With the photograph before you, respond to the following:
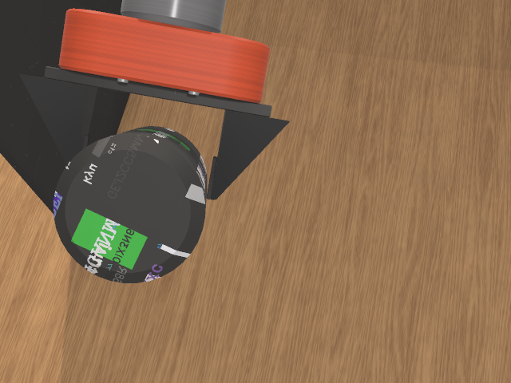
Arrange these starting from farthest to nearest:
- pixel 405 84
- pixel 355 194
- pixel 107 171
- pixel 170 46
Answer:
pixel 405 84
pixel 355 194
pixel 170 46
pixel 107 171

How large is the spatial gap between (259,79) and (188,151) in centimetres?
4.9

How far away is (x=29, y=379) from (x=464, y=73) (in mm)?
1109

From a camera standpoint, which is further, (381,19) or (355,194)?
(381,19)

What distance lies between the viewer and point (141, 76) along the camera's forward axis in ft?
1.07

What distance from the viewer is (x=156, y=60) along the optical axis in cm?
32.5

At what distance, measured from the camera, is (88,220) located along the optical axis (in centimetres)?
28.3

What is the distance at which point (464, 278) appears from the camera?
133.6 cm

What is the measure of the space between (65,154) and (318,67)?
1.29 metres

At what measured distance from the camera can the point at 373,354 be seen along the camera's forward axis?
1289 mm

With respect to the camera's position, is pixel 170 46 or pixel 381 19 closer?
pixel 170 46

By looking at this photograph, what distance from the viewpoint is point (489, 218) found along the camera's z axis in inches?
54.53

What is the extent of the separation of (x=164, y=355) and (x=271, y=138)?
1.06m

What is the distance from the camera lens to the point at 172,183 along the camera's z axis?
0.28 m

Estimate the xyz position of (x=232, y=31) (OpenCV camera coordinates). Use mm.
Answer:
(-54, -381, 1654)

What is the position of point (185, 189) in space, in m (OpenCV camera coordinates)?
(-0.029, -0.001, 0.284)

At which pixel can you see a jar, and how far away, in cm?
(132, 204), 28.4 cm

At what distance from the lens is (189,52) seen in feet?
1.07
